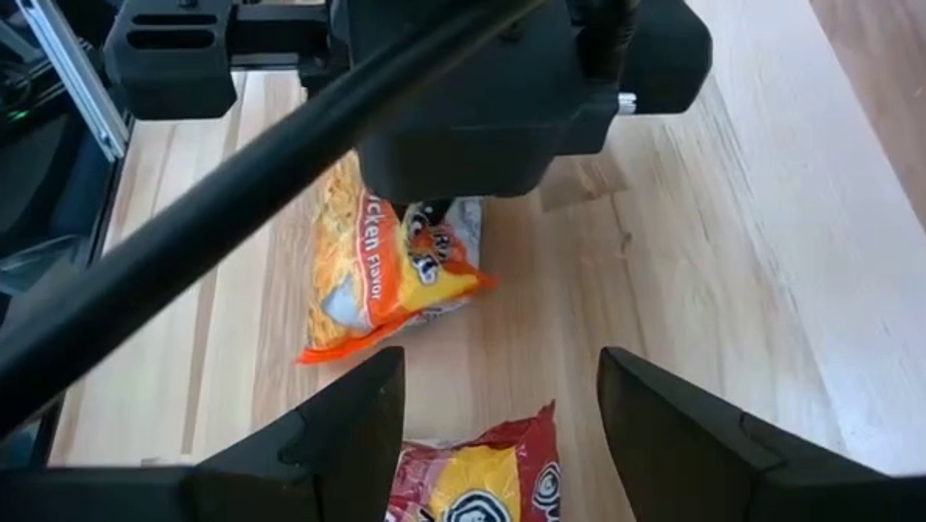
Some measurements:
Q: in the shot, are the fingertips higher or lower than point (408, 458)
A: Higher.
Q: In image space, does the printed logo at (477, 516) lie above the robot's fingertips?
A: Nope.
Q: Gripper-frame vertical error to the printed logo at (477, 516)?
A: Down 7.3 centimetres.
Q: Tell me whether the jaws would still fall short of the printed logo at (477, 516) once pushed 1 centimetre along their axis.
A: Yep.
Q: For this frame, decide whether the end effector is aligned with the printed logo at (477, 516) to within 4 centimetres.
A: Nope.
